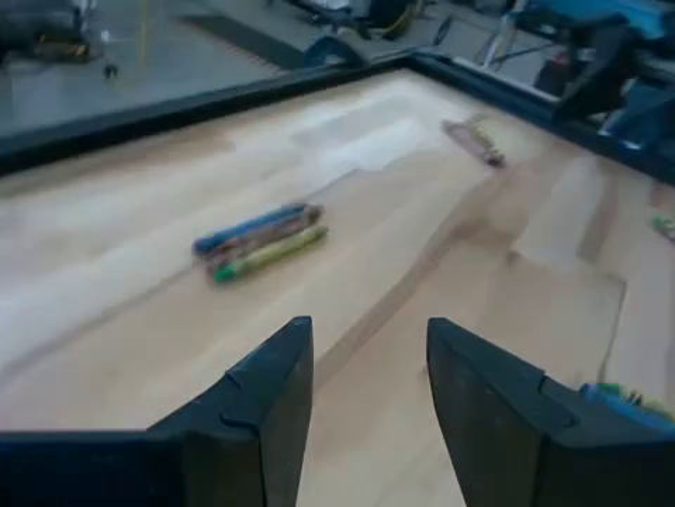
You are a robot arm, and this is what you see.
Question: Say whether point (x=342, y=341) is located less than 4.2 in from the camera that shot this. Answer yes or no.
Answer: No

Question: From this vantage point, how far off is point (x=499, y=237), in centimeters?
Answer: 36.8 cm

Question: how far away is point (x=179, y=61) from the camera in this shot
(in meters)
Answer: 2.766 m

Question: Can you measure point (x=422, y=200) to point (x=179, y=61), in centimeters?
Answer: 283.2 cm

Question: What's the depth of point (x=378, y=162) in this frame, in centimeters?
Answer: 42.1 cm

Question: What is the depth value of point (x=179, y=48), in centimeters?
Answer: 290.9 cm

